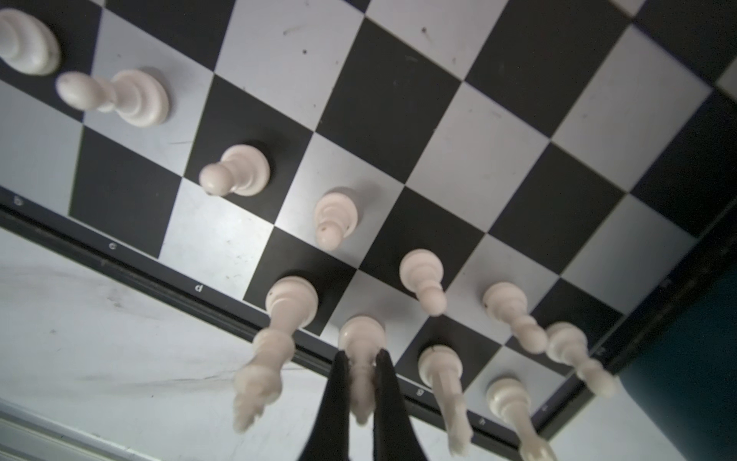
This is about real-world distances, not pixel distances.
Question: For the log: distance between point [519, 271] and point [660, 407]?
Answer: 8.0 centimeters

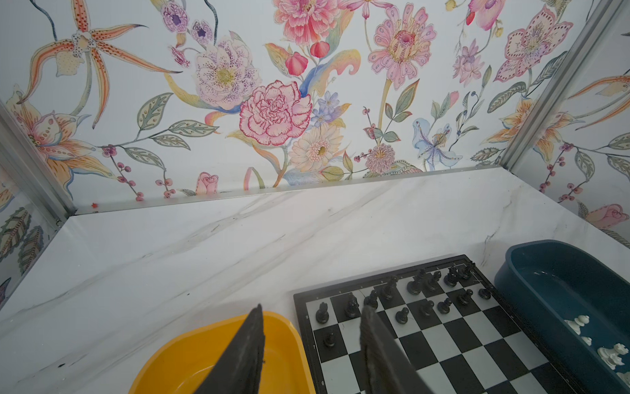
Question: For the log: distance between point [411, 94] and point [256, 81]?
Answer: 36.9 centimeters

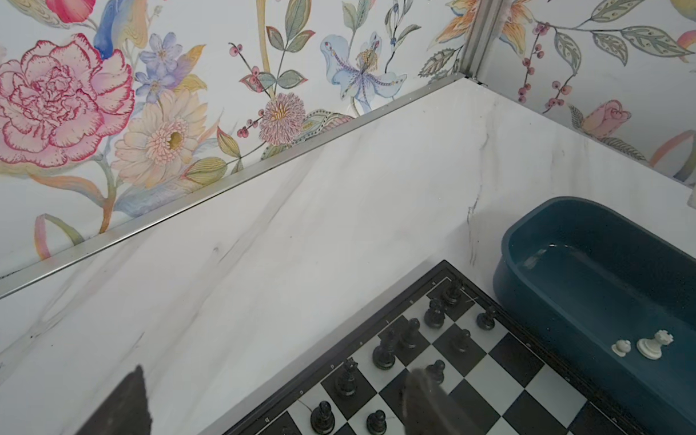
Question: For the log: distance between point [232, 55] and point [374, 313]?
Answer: 34.0 centimeters

